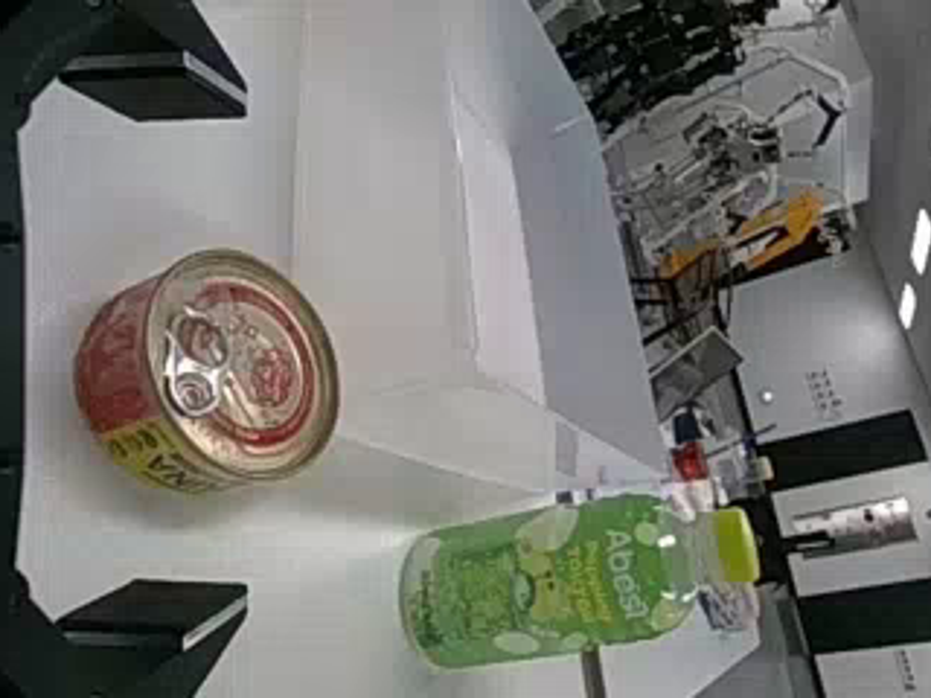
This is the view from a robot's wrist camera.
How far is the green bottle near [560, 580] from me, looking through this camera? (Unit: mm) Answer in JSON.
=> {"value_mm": 259}
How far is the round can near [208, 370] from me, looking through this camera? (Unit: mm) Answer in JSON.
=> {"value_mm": 190}
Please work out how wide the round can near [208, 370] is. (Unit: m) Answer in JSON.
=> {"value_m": 0.080}
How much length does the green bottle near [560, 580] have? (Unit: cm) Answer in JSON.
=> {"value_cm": 15.4}
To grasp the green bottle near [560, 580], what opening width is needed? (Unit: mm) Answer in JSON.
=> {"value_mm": 58}
